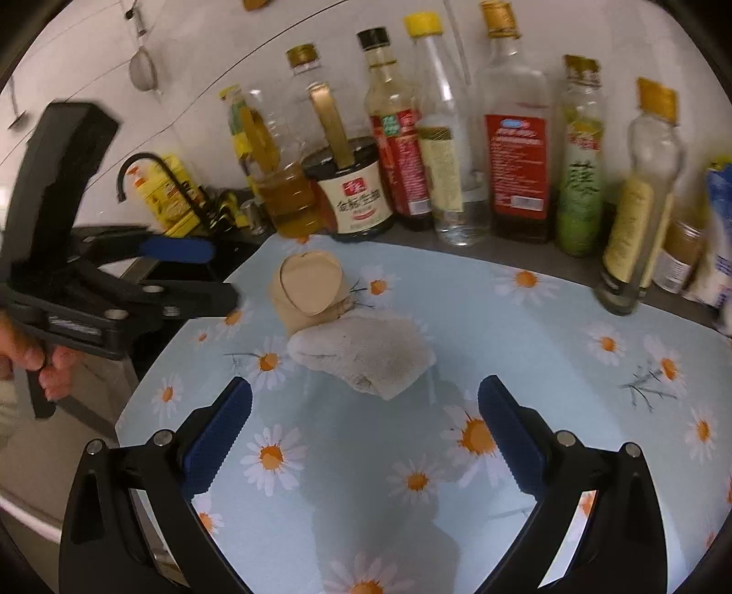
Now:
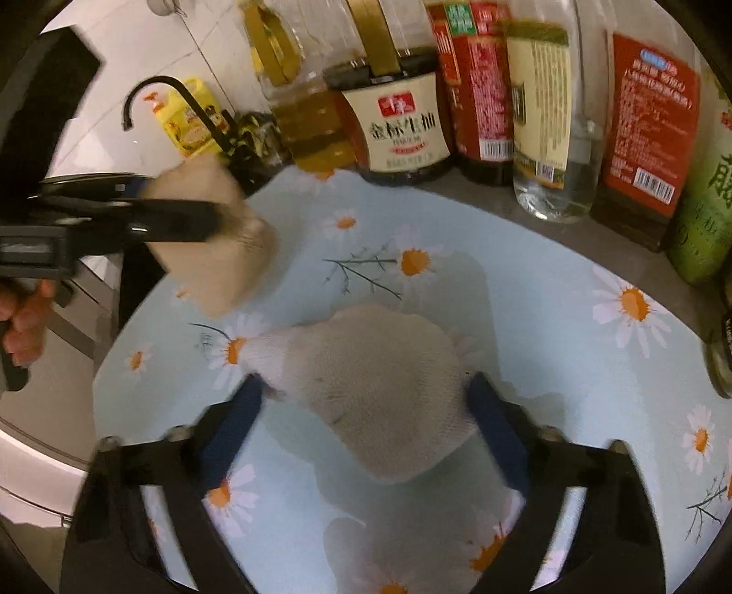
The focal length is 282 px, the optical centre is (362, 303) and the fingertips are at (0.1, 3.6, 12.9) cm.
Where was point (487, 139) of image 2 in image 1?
[414, 200]
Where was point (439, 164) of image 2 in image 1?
[385, 222]
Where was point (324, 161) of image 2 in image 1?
[300, 228]
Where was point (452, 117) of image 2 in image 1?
[390, 189]
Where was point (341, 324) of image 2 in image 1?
[347, 320]
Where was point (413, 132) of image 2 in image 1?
[366, 203]
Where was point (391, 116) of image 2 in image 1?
[351, 195]
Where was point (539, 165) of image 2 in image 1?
[445, 212]
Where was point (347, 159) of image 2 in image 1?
[318, 226]
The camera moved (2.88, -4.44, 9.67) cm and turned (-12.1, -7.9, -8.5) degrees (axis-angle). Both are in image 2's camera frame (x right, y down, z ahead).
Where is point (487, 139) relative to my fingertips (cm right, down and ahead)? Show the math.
Same point in image 1: (414, 200)
Lens distortion: too large to triangulate
Estimated depth ≈ 16.4 cm
Right of the camera ≈ 9.1 cm
Down from the camera ≈ -11.9 cm
Offset = (right, down, depth) − fingertips = (9.1, -11.9, 16.4) − (0.1, 3.6, 12.9) = (9.0, -15.5, 3.5) cm
Is that point where the fingertips would close? no
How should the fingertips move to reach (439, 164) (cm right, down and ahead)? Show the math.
Same point in image 1: (385, 222)
Lens distortion: too large to triangulate
Estimated depth ≈ 21.2 cm
Right of the camera ≈ 6.5 cm
Down from the camera ≈ -11.8 cm
Offset = (right, down, depth) − fingertips = (6.5, -11.8, 21.2) − (0.1, 3.6, 12.9) = (6.4, -15.4, 8.3) cm
Is that point where the fingertips would close? no
